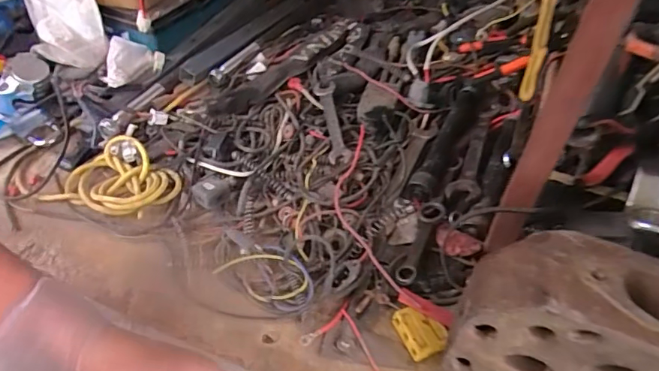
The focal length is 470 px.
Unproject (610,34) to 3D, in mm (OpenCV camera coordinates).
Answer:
(187, -101, 313)

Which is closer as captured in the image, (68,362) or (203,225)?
(68,362)

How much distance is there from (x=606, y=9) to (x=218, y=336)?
407 mm

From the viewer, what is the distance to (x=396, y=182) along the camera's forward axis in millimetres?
521

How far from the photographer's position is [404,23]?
2.519ft

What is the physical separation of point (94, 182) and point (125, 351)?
347 millimetres

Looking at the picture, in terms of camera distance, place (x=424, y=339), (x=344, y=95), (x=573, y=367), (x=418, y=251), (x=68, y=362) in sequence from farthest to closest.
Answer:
(x=344, y=95) > (x=418, y=251) > (x=424, y=339) > (x=573, y=367) > (x=68, y=362)

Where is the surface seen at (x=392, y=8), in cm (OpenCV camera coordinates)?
(11.1, -31.4, 83.5)

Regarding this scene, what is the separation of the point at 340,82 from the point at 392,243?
0.245 metres

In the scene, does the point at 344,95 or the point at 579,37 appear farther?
the point at 344,95

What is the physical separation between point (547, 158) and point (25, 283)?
0.395 meters

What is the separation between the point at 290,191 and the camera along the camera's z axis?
1.784ft

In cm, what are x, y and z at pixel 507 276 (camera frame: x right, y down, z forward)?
(12.5, 6.4, 33.0)

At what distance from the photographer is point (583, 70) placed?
337 mm

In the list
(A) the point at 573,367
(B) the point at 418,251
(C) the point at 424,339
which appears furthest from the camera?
(B) the point at 418,251

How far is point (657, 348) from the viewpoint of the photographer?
0.926ft

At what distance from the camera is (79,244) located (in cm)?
51.0

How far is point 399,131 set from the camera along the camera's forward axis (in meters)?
0.576

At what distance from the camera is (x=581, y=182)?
445 millimetres

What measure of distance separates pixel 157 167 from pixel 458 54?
448 mm

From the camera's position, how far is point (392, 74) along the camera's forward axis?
2.130 ft

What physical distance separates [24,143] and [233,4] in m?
0.376

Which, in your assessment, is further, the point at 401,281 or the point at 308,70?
the point at 308,70
